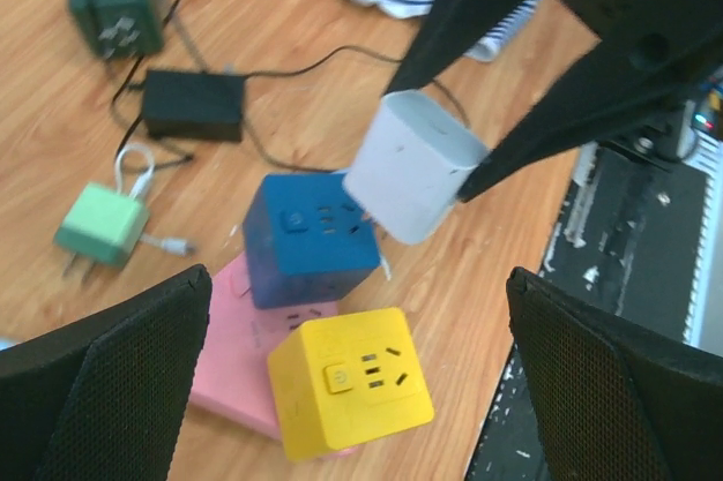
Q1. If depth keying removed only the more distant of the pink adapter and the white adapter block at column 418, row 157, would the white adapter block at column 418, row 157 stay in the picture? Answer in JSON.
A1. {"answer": "yes"}

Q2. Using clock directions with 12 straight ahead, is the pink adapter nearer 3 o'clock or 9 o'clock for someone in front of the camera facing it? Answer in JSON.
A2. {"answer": "3 o'clock"}

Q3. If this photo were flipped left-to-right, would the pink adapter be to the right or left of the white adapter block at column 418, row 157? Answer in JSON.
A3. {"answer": "right"}

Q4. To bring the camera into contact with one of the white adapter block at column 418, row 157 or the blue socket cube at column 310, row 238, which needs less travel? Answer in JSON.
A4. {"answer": "the white adapter block"}

